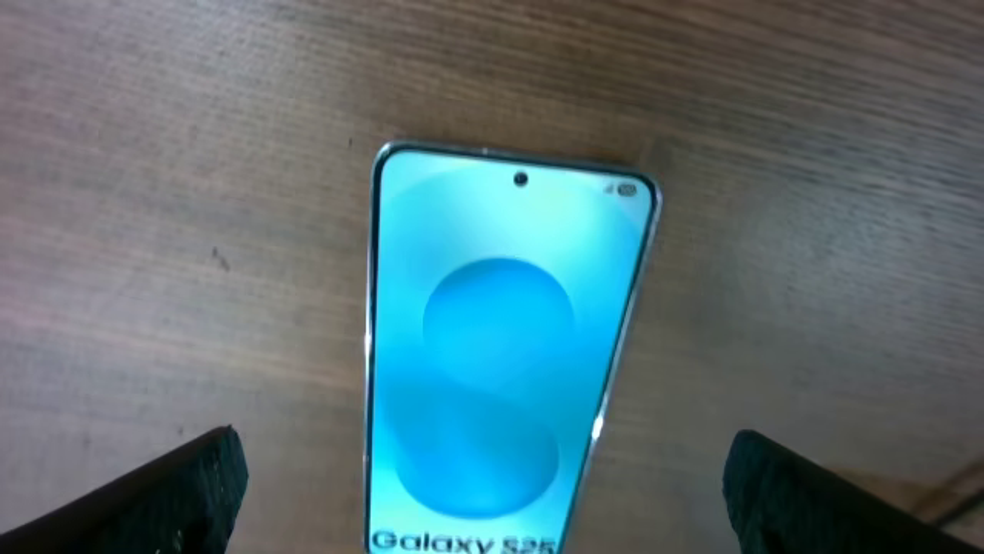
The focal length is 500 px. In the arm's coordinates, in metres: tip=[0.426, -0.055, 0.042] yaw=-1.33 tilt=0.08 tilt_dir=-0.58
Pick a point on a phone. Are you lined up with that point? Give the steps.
Phone: pixel (511, 240)
Going straight down, the gripper lands at: (480, 333)
Offset right in the image ~ 0.008 m
Offset up in the image ~ 0.027 m
Image right, in the arm's axes = (cos(yaw), sin(yaw)) = (cos(-1.33), sin(-1.33)) = (0.238, -0.971)
Image up, in the arm's axes = (-sin(yaw), cos(yaw)) = (0.971, 0.238)
Move = offset right * image right + offset up * image up = 0.008 * (0.238, -0.971) + 0.027 * (0.971, 0.238) = (0.028, -0.001) m
Target = tip + move = (0.426, -0.055) + (0.028, -0.001) = (0.454, -0.056) m
Length of the move = sqrt(0.028**2 + (-0.001)**2) = 0.028 m
Lined up (within 0.02 m)? 0.028 >= 0.02, so no
